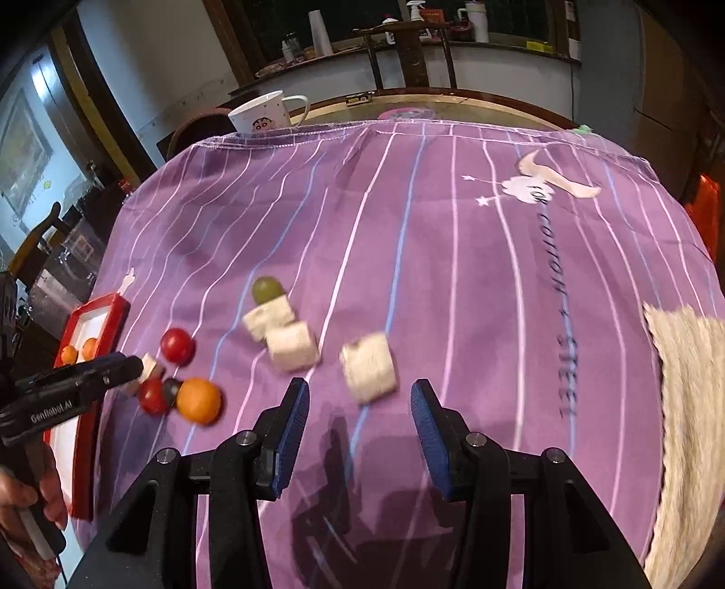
the white chunk located at (x=369, y=372) depth from viewpoint: 14.5 cm
which nearer the surface at (x=396, y=423) or the small dark fruit located at (x=171, y=389): the surface at (x=396, y=423)
viewer distance to the white mug located at (x=262, y=117): 34.7 cm
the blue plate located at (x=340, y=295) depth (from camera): not visible
estimated depth of the surface at (x=321, y=166): 31.1 cm
